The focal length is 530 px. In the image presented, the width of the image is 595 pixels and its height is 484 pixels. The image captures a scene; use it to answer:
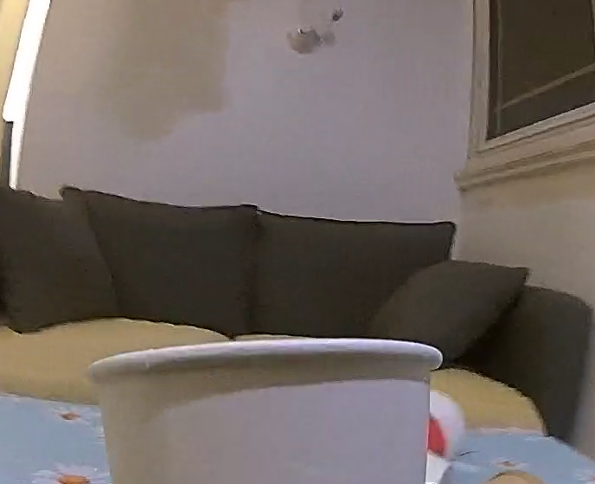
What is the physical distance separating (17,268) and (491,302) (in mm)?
953

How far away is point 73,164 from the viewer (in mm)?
1496

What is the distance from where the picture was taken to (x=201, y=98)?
1.541 metres

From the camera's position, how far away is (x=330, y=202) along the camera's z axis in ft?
5.134

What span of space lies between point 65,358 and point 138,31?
1.112 m

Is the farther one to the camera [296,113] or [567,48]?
[296,113]

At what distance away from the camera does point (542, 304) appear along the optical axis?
0.978 m

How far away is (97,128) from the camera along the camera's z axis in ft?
4.950

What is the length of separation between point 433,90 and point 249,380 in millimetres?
1681

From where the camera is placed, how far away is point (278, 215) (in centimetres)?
145.6

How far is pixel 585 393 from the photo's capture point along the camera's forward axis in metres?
0.896

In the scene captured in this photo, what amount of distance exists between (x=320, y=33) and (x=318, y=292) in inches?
32.06

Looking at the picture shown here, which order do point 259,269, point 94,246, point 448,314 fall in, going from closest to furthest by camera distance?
point 448,314 < point 94,246 < point 259,269

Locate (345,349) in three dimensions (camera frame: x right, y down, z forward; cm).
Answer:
(0.7, 1.5, 7.6)

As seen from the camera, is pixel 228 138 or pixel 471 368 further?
pixel 228 138

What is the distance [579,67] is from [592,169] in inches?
10.49

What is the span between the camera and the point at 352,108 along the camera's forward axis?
5.207ft

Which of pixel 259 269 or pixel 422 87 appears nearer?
pixel 259 269

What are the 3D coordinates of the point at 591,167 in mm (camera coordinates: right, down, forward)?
(602, -183, 986)

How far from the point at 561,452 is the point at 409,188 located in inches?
45.35

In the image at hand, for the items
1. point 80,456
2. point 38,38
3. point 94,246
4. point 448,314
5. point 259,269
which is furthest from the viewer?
point 38,38

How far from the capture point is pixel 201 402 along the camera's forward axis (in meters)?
0.074

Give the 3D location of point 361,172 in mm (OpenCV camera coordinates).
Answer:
(190, -209, 1582)
